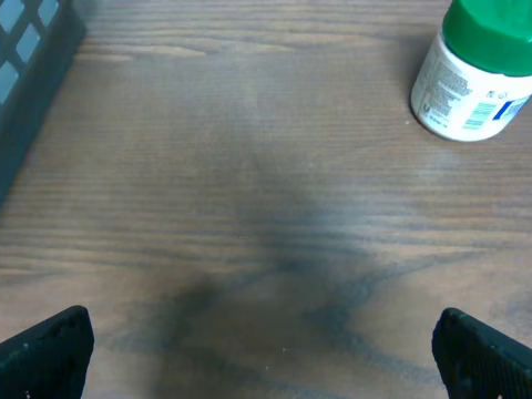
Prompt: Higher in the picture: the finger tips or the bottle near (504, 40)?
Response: the bottle near (504, 40)

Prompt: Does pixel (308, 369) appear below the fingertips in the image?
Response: yes

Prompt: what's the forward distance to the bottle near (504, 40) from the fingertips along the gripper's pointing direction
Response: 12.5 cm

